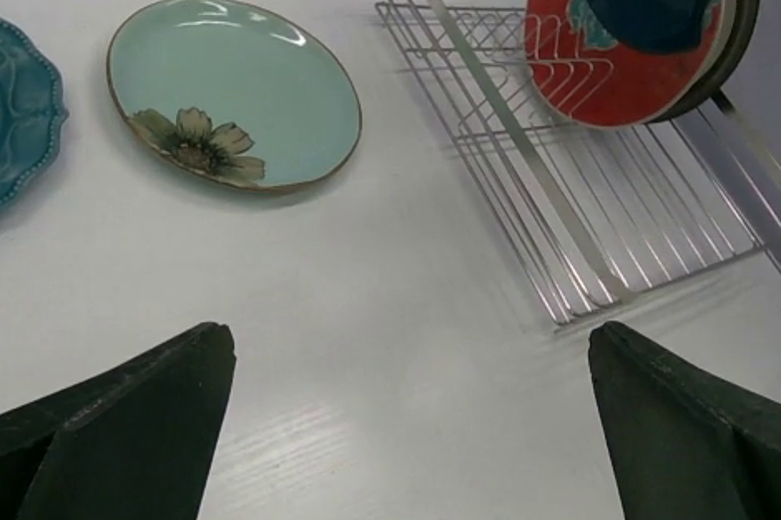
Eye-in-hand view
- Would panning the wrist camera slightly right bring the plate at <226, 90> nearer the image centre?
= no
- Say someone nudges the rack at <610, 216> straight toward the middle of the picture. Would it slide left or right?
= left
